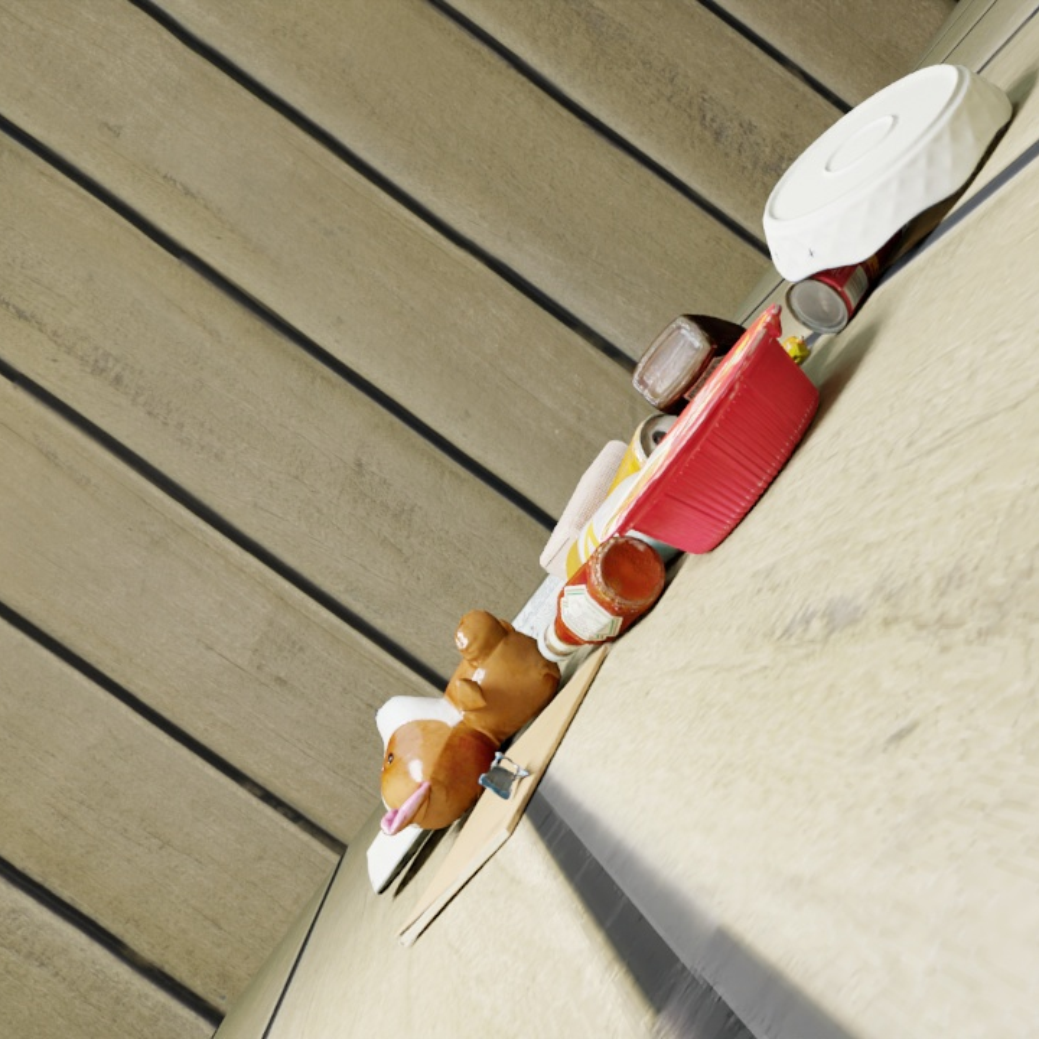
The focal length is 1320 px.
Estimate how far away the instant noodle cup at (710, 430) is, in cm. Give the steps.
Opposite edges: (780, 312), (616, 533)
Real size ≈ 18.1 cm
Apparent size = √((780 − 616)² + (533 − 312)²) = 275 px
Depth = focal length × real size ÷ apparent size = 1320 × 18.1 ÷ 275 = 86.9 cm
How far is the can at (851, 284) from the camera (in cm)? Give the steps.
Opposite edges: (784, 304), (904, 246)
Real size ≈ 10.3 cm
Apparent size = √((904 − 784)² + (304 − 246)²) = 133 px
Depth = focal length × real size ÷ apparent size = 1320 × 10.3 ÷ 133 = 102.2 cm
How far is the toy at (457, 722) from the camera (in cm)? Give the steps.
Opposite edges: (526, 634), (382, 830)
Real size ≈ 20.5 cm
Apparent size = √((526 − 382)² + (830 − 634)²) = 243 px
Depth = focal length × real size ÷ apparent size = 1320 × 20.5 ÷ 243 = 111.4 cm
